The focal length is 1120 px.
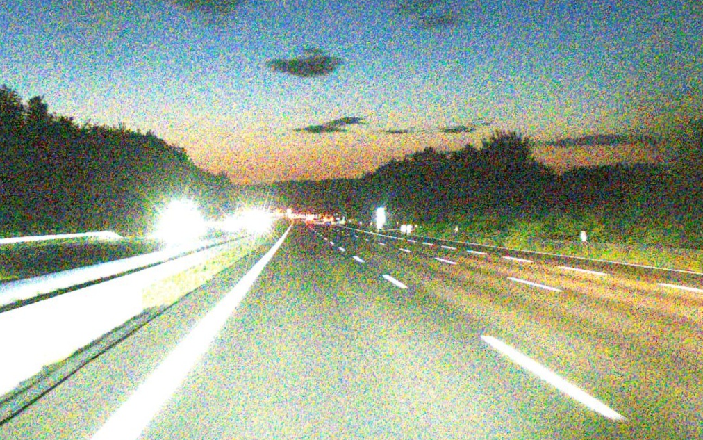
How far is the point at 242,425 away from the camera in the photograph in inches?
339

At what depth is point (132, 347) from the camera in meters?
13.7

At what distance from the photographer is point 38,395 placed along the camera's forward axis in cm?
1014

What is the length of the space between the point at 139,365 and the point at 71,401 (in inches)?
99.3

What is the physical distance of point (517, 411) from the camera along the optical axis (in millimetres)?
9355

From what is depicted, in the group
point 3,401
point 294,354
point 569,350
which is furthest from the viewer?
point 569,350

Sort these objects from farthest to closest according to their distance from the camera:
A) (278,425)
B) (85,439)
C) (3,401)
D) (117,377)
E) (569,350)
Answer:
(569,350)
(117,377)
(3,401)
(278,425)
(85,439)

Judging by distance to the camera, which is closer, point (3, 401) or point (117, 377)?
point (3, 401)

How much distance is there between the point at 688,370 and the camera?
40.4 feet

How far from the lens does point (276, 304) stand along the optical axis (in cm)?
2133

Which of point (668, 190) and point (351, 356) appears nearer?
point (351, 356)

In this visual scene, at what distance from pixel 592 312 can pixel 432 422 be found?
1201 cm

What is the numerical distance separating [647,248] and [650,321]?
31226 mm

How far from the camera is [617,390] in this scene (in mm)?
10265

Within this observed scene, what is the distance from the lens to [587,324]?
58.7 ft

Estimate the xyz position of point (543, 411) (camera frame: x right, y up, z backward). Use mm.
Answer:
(1607, -1529, -9415)

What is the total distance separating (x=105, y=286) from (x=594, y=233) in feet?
176

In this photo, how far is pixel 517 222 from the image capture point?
7742 cm

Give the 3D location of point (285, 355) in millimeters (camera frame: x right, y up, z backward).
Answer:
(-781, -1524, -13219)

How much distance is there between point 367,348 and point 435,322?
3910 mm

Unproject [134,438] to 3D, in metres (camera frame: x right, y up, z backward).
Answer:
(-1.56, -1.49, -7.99)

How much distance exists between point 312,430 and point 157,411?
1.48 metres

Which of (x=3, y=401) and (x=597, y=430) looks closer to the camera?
(x=597, y=430)
